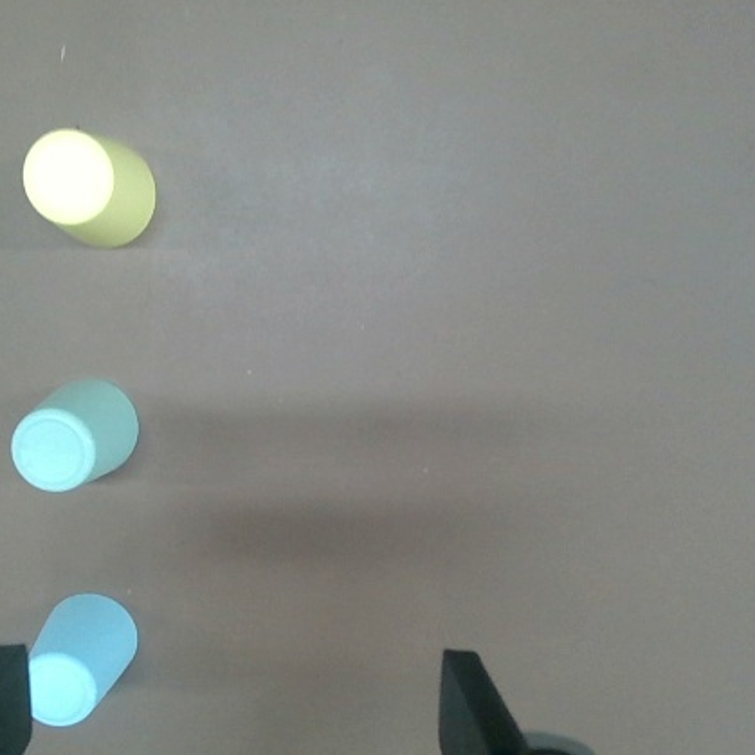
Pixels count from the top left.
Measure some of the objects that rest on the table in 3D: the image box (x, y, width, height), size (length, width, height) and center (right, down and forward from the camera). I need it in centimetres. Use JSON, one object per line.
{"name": "yellow cylinder", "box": [23, 130, 132, 119], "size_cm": [6.5, 6.3, 8.7], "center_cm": [-18.6, -12.2, 45.1]}
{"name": "light teal cylinder", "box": [11, 380, 128, 112], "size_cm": [6.8, 6.3, 8.6], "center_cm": [-20.8, 3.5, 47.0]}

